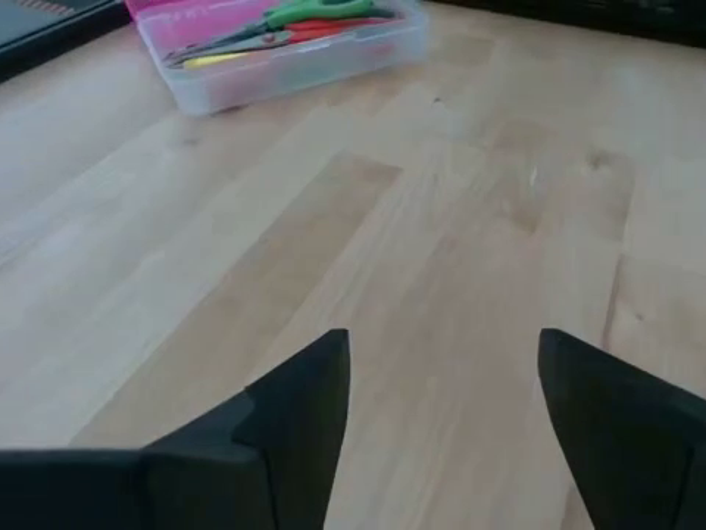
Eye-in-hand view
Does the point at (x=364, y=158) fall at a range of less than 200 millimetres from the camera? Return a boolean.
false
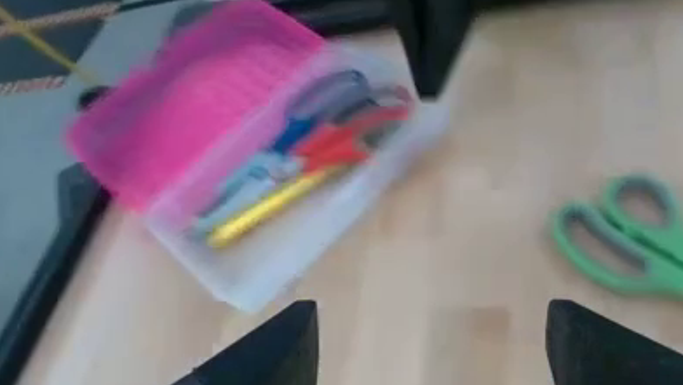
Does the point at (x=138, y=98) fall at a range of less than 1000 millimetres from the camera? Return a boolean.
true
